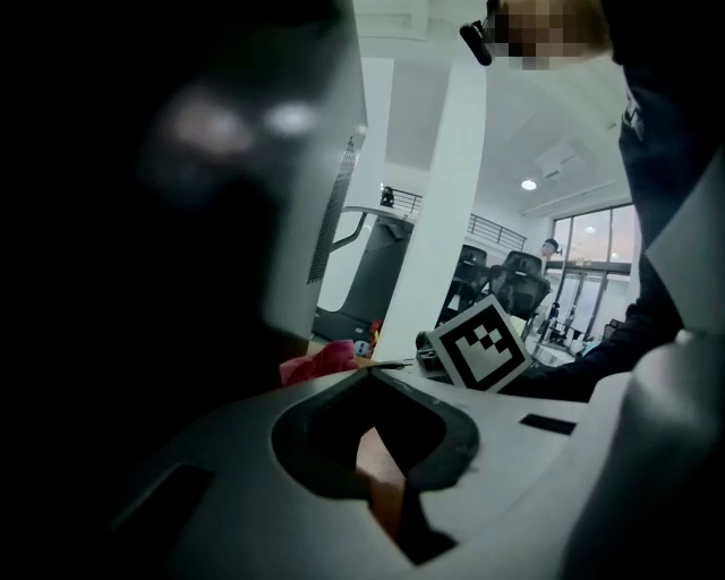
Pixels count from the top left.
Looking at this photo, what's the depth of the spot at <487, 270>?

1482 millimeters

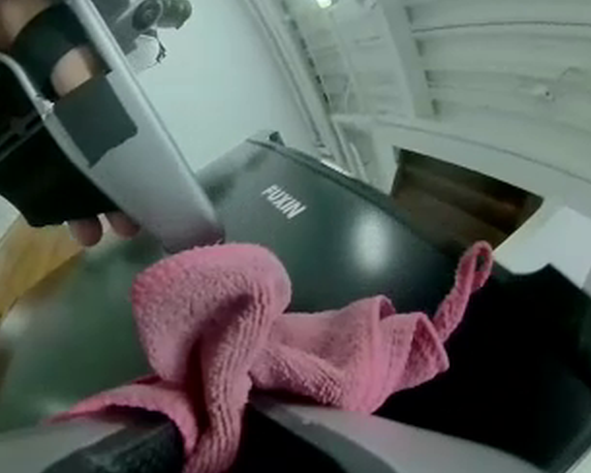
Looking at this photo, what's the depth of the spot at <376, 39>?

2304 millimeters

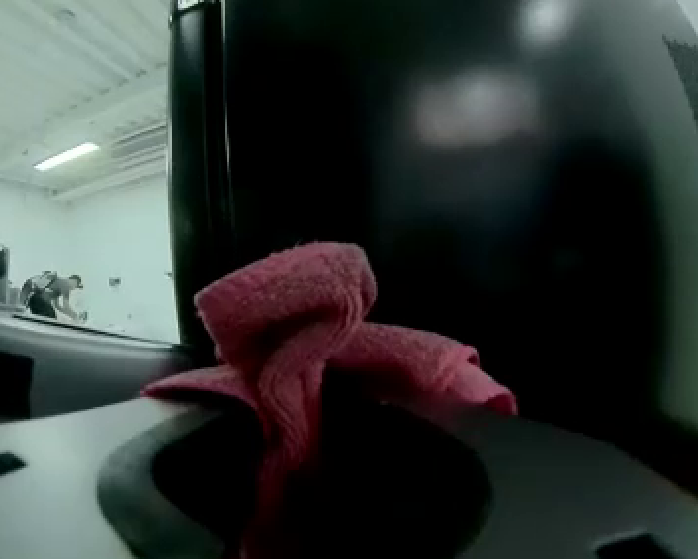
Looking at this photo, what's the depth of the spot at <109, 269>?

3778 millimeters

